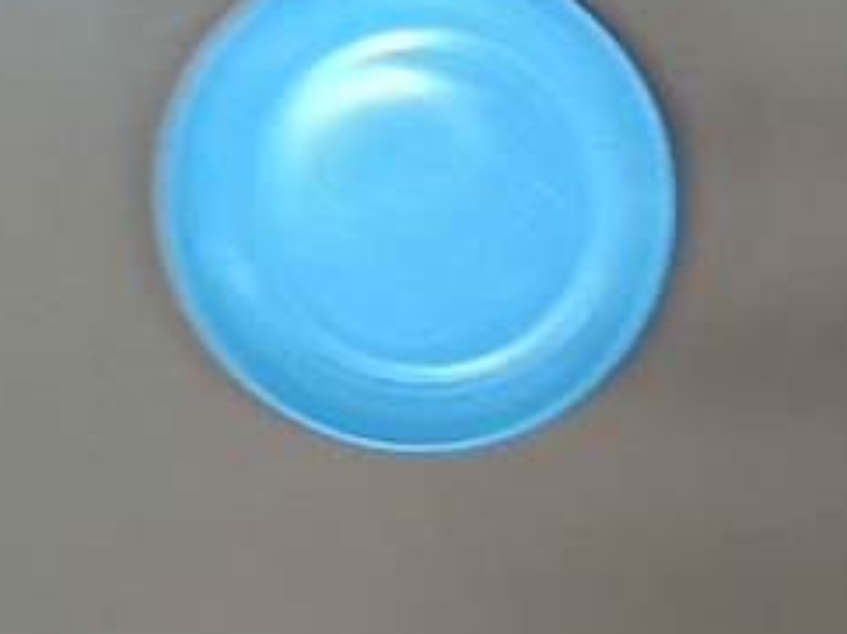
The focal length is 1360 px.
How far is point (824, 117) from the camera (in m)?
0.550
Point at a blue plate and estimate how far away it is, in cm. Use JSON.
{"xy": [411, 187], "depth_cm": 54.8}
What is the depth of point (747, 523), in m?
0.588
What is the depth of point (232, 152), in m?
0.539
